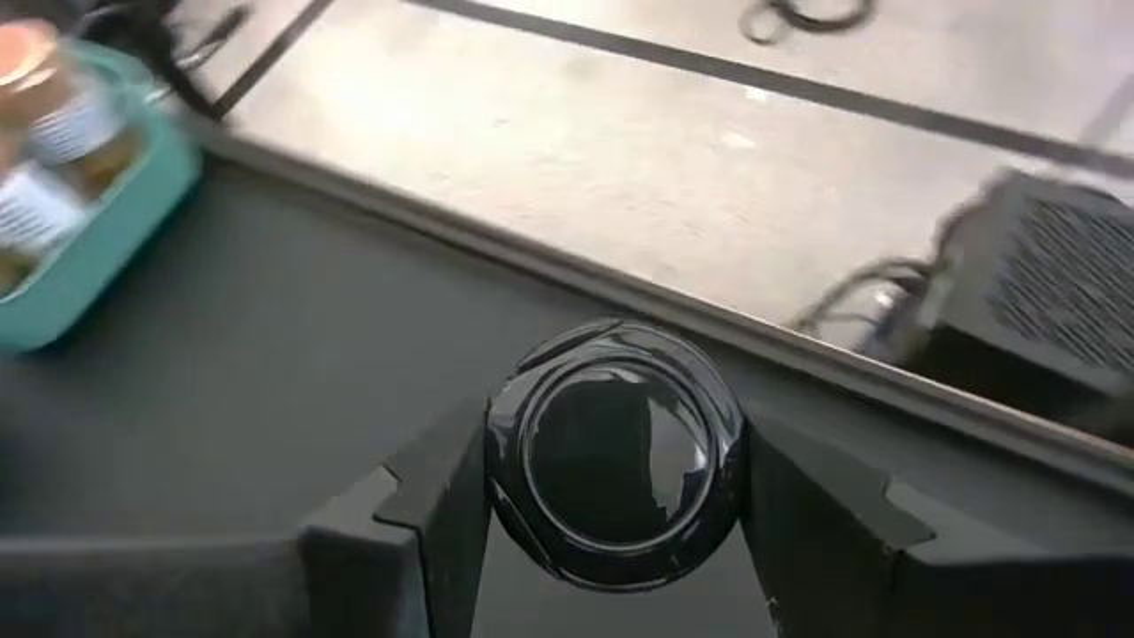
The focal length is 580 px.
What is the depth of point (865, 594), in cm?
6.3
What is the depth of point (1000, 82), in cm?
142.3
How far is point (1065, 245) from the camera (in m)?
0.624
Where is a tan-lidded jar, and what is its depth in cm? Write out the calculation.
Location: (57, 107)
Edges: (24, 132), (89, 76)
Size in pixels = sqrt((89 - 24)**2 + (132 - 76)**2) = 86 px
Actual size ~ 5.6 cm
Depth = focal length * actual size / size in pixels = 580 * 5.6 / 86 = 37.8 cm
